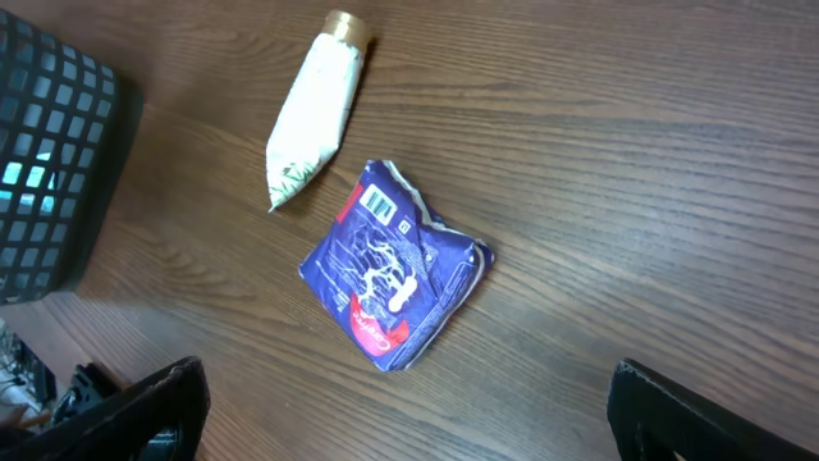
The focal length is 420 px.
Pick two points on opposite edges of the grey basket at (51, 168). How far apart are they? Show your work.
Physical size ≈ 33.5 cm
Edge pixels: (71, 46), (71, 287)
Size in the image = 287 − 46 = 241 px
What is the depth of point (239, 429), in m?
0.447
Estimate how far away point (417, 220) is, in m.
0.323
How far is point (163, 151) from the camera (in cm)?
56.1
